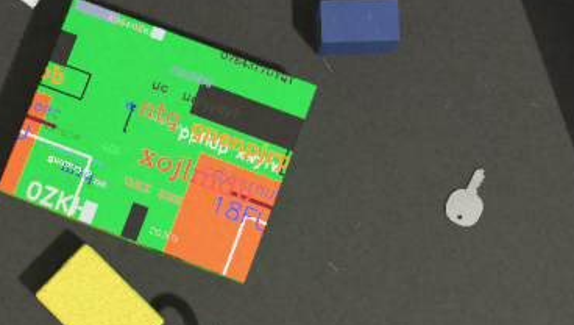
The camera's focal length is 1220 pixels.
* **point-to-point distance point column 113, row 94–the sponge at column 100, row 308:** 164 mm.
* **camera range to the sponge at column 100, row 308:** 924 mm.
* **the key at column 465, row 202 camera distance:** 987 mm.
